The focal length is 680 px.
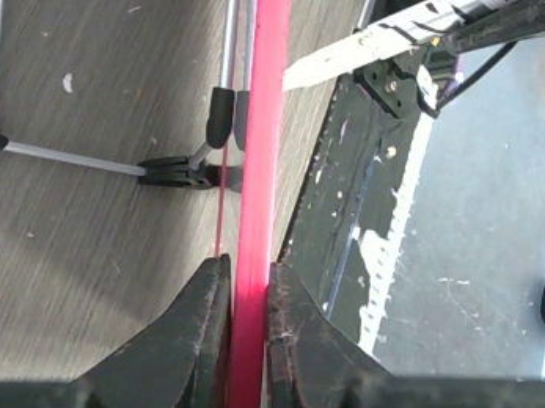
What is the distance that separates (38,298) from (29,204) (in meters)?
0.048

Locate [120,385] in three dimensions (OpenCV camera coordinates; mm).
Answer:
(-18, 21, 79)

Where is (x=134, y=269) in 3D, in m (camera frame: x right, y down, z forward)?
(-0.079, 0.037, 0.384)

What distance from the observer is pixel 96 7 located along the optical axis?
1.210 ft

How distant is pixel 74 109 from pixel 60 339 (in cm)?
12.1

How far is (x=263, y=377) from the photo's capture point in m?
0.120

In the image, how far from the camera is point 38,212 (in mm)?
342

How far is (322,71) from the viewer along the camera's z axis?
0.182 meters

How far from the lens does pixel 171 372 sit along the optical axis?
8.4cm

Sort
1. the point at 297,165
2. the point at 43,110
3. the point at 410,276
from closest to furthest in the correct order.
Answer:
1. the point at 43,110
2. the point at 297,165
3. the point at 410,276

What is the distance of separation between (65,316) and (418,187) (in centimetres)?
35.8

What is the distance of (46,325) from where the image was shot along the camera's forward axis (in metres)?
0.343

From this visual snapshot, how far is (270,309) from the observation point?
0.390 ft

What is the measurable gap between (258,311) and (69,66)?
272mm

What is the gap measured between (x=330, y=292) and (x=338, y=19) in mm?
213

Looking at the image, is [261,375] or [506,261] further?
[506,261]

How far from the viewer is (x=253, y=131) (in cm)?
12.8

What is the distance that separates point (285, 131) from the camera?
0.484 m

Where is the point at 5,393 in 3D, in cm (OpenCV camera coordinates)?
(-1.3, 0.9, 3.3)

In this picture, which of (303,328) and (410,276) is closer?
(303,328)

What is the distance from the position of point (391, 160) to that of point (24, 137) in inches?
12.99

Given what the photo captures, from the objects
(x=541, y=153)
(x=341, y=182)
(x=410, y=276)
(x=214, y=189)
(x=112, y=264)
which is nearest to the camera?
(x=112, y=264)

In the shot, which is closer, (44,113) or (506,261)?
(44,113)
